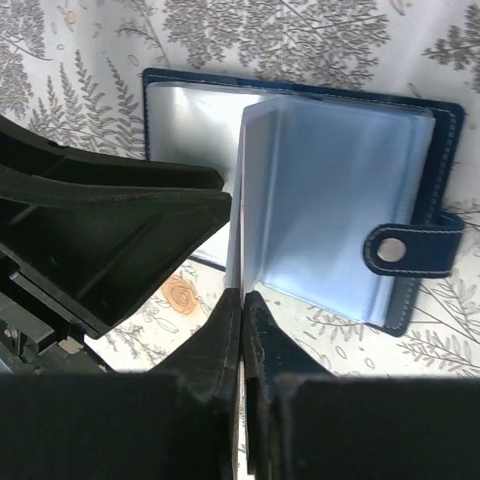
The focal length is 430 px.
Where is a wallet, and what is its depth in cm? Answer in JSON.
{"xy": [331, 157], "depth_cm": 19.0}
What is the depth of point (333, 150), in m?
0.19
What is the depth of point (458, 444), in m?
0.03
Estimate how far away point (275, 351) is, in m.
0.09
